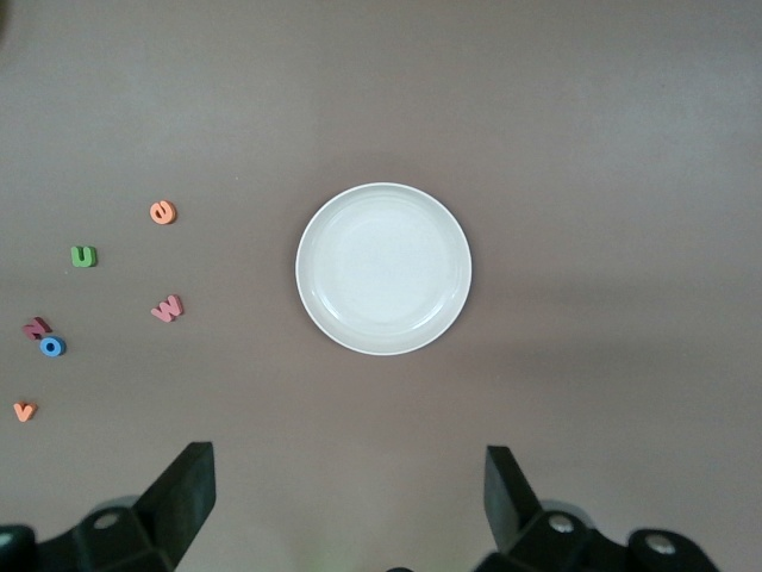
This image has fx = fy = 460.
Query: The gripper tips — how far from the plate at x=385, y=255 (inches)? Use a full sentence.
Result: The plate at x=385, y=255 sits 15.1 in from the gripper's fingertips.
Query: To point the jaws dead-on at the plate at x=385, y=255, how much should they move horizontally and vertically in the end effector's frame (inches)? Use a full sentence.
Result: To center the plate at x=385, y=255 on the tool axis, the gripper moves 0.6 in to the right and 2.1 in up.
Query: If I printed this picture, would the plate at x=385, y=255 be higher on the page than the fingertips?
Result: Yes.
